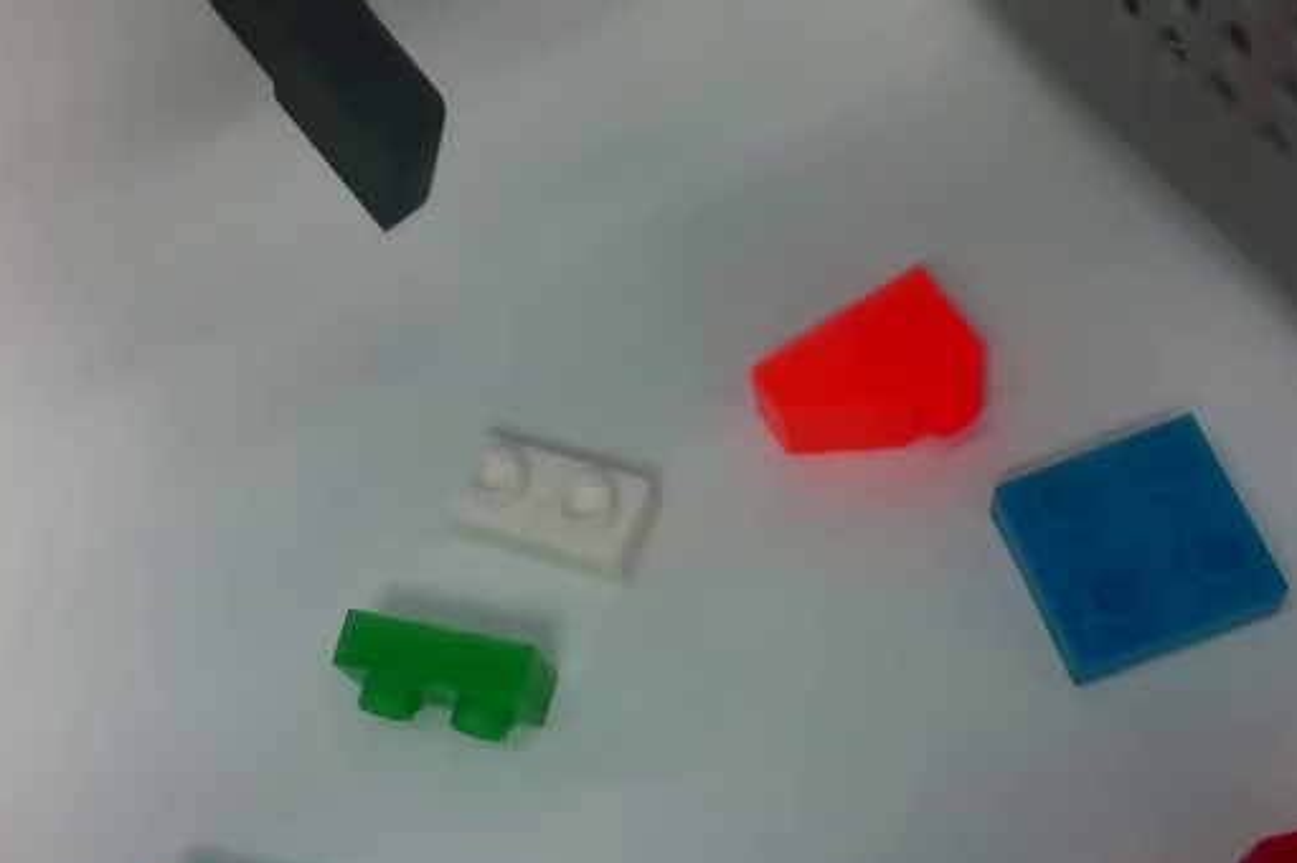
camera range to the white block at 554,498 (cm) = 24.5
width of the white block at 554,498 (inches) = 0.7
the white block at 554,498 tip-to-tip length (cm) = 3.1
